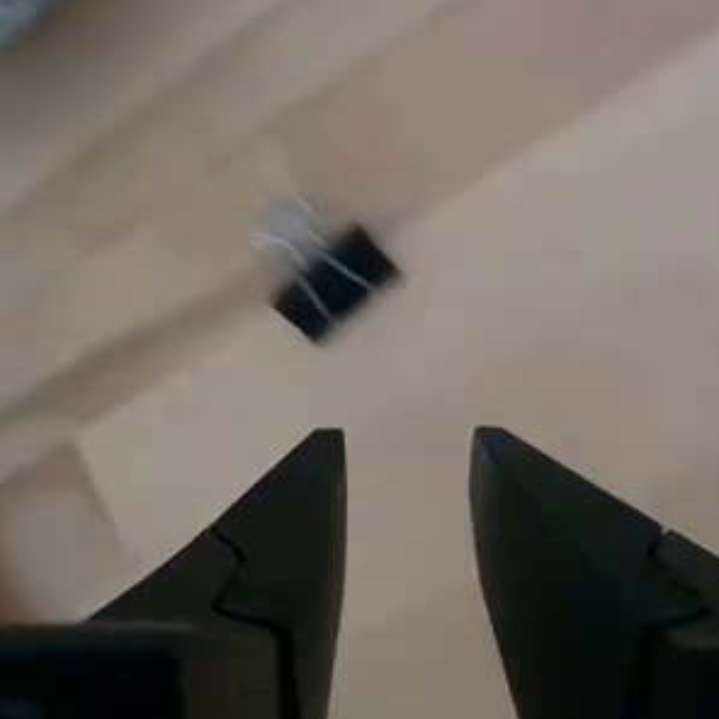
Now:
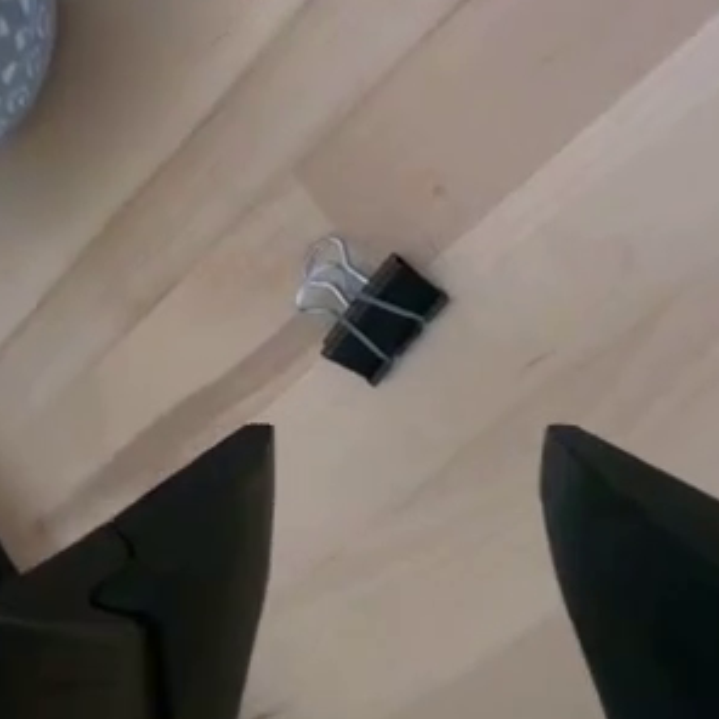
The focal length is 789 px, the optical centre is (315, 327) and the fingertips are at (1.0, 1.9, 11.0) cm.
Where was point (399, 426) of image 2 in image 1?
[333, 386]
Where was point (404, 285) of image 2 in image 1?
[359, 252]
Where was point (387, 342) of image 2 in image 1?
[333, 303]
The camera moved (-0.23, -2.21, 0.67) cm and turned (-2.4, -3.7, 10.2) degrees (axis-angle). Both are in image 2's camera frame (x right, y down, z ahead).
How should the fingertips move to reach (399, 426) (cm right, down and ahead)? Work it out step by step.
In image 1: (333, 386)
Lens distortion: small
With the camera's turn undone = (333, 386) rotated by (2.4, 3.7, -10.2) degrees = (391, 345)
Shift in y = 345 − 426 = -81 px
Pixels from centre = 345 − 327 = 18 px
Depth = (focal length × move down − pixels from centre × move ahead) / shift = (789 × (-2.21) − 18 × 0.67) / (-81) = (-1743.69 − 12.06) / (-81) = -1755.75 / (-81) = 21.7 cm
Right of the camera = (x − centre x) × depth / focal length = (399 − 315) × 21.7 / 789 = 2.3 cm
Down from the camera = (y − centre y) × depth / focal length = (426 − 327) × 21.7 / 789 = 2.7 cm
Offset = (right, down, depth) − fingertips = (2.3, 2.7, 21.7) − (1.0, 1.9, 11.0) = (1.3, 0.8, 10.7) cm
Between the fingers? no
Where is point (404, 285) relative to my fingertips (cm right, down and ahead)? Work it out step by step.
In image 1: (359, 252)
Lens distortion: small
With the camera's turn undone = (359, 252) rotated by (2.4, 3.7, -10.2) degrees = (393, 207)
Shift in y = 207 − 285 = -78 px
Pixels from centre = 207 − 327 = -120 px
Depth = (focal length × move down − pixels from centre × move ahead) / shift = (789 × (-2.21) − (-120) × 0.67) / (-78) = (-1743.69 − (-80.4)) / (-78) = -1663.29 / (-78) = 21.3 cm
Right of the camera = (x − centre x) × depth / focal length = (404 − 315) × 21.3 / 789 = 2.4 cm
Down from the camera = (y − centre y) × depth / focal length = (285 − 327) × 21.3 / 789 = -1.1 cm
Offset = (right, down, depth) − fingertips = (2.4, -1.1, 21.3) − (1.0, 1.9, 11.0) = (1.4, -3.0, 10.3) cm
Between the fingers? no
